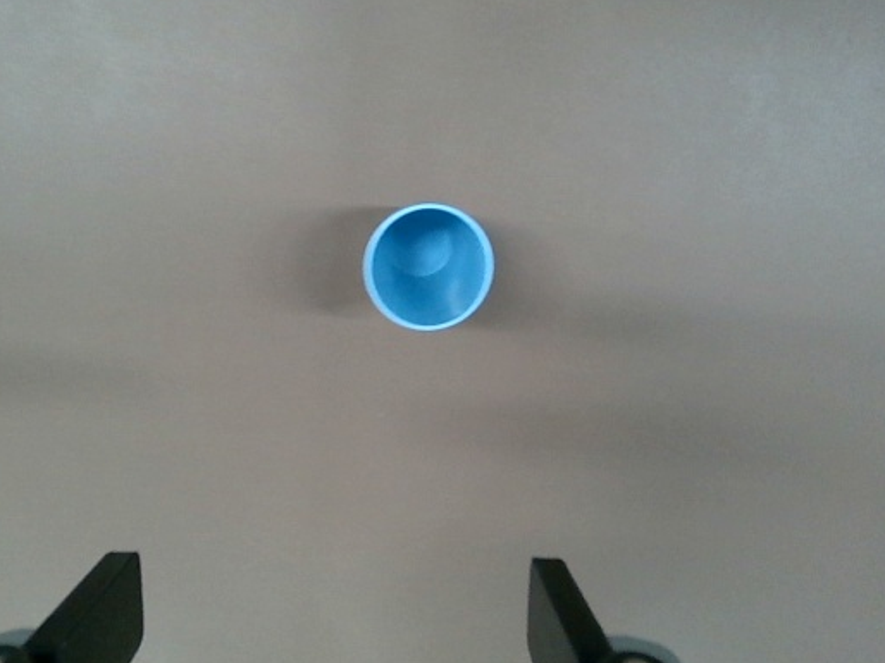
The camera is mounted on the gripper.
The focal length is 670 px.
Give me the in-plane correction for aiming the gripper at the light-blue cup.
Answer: Right by 1.9 in, up by 2.6 in.
